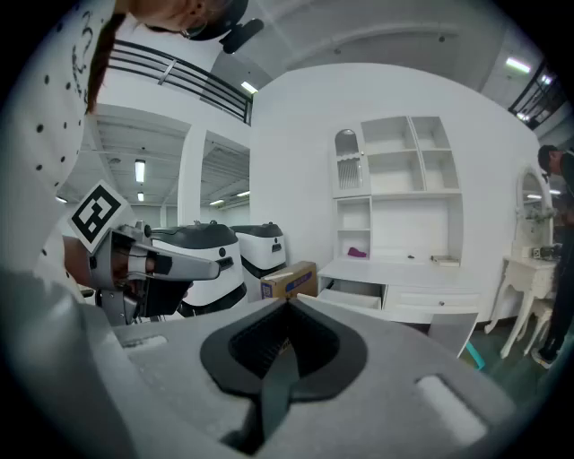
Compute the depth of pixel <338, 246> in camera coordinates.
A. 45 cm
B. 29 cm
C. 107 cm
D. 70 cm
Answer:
C.
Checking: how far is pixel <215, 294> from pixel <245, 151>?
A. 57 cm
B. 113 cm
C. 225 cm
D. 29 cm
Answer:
C.
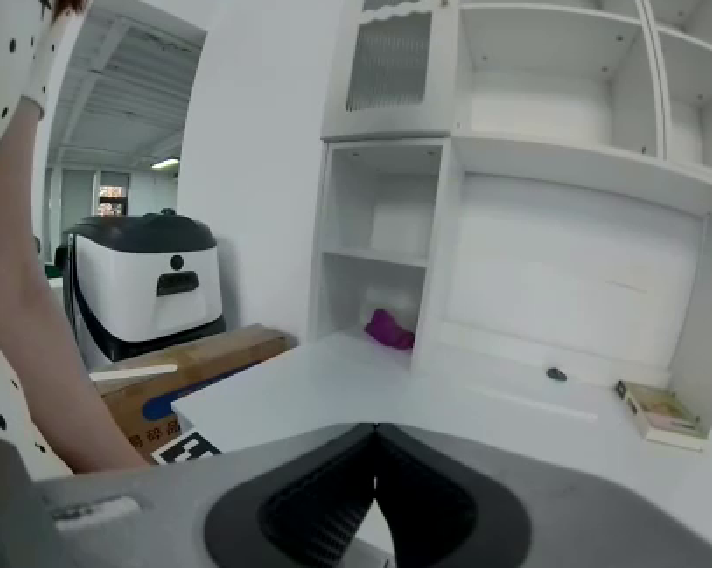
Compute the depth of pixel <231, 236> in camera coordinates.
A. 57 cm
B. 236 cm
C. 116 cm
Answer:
C.
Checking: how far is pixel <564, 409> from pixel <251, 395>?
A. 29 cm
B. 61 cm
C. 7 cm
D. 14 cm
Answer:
B.
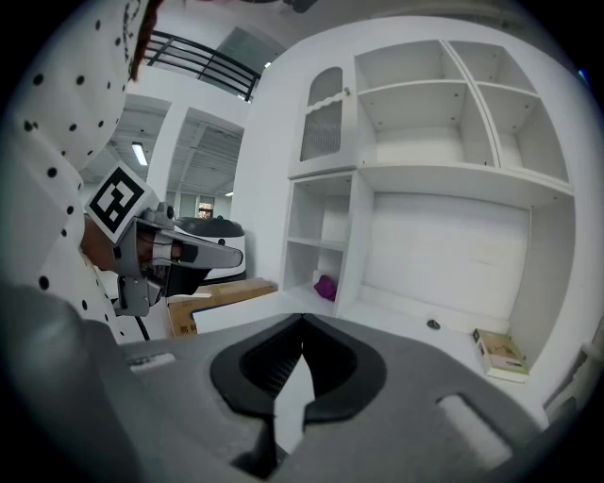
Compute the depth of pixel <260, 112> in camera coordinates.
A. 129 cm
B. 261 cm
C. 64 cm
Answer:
A.
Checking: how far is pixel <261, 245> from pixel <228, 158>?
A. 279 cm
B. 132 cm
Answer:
A.
